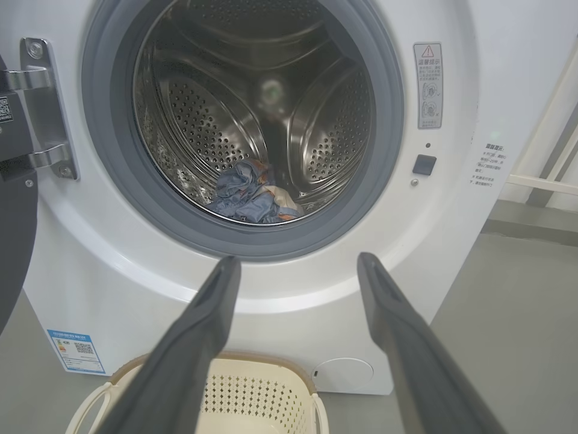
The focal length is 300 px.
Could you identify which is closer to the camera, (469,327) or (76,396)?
(76,396)

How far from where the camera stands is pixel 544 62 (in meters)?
0.241

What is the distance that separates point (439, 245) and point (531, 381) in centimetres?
52.7

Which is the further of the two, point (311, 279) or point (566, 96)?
point (566, 96)

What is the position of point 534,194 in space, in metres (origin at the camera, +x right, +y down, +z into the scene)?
(1.147, -0.104, 1.273)

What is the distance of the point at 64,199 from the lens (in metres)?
0.331

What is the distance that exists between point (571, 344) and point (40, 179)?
1.111 m

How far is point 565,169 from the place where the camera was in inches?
45.27

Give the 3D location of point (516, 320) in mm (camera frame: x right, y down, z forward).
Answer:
(607, 278, 738)

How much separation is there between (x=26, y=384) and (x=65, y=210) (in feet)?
1.192

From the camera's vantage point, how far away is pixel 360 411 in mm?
504

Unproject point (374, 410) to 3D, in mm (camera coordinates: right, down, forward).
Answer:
(150, 341, 508)

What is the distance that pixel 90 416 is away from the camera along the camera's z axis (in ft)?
1.152

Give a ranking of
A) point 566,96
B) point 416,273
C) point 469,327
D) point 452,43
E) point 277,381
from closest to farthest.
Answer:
point 452,43 < point 416,273 < point 277,381 < point 469,327 < point 566,96

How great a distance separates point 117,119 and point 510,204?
5.135ft

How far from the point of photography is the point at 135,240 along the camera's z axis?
366 mm

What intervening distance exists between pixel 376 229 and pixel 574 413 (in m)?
0.623

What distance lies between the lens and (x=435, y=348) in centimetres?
6.5

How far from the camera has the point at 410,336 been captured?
70 mm

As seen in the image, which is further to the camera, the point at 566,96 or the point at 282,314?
the point at 566,96

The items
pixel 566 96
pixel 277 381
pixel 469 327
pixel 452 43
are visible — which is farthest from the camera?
pixel 566 96

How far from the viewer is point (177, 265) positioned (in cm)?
38.8

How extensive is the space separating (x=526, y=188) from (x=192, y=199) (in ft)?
4.933
